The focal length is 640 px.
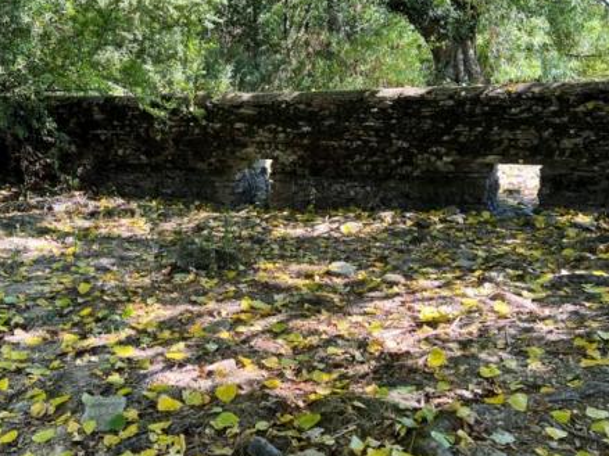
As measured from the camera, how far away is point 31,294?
15.5ft

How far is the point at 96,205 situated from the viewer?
807 centimetres

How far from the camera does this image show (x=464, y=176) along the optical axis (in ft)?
23.4

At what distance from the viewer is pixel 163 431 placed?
282cm

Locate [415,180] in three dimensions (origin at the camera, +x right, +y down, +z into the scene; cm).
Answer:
(127, -54, 736)

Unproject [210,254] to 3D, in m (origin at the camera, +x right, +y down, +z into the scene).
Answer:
(-0.77, 0.21, 5.20)

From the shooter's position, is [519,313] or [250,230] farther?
[250,230]

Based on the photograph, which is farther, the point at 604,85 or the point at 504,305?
the point at 604,85

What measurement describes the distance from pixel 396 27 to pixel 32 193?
689 centimetres

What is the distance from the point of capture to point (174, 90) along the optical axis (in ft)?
26.9

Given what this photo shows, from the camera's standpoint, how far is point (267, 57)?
12517 mm

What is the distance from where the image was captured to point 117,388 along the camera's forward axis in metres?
3.23

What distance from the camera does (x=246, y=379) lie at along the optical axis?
125 inches

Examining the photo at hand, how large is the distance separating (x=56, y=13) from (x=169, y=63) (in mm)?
1456

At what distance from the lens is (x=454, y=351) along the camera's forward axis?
3.33 meters

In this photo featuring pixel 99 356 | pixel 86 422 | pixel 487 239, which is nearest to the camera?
pixel 86 422

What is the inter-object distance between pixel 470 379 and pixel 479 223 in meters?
3.71

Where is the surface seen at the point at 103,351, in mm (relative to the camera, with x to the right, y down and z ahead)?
(-1161, 712, 3694)

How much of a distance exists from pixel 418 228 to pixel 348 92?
1984 mm

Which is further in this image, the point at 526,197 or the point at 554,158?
the point at 526,197

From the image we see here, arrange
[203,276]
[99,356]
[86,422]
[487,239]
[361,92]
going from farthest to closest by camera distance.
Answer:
[361,92]
[487,239]
[203,276]
[99,356]
[86,422]

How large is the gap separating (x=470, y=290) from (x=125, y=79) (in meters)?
5.41

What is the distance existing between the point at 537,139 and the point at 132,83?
15.7ft
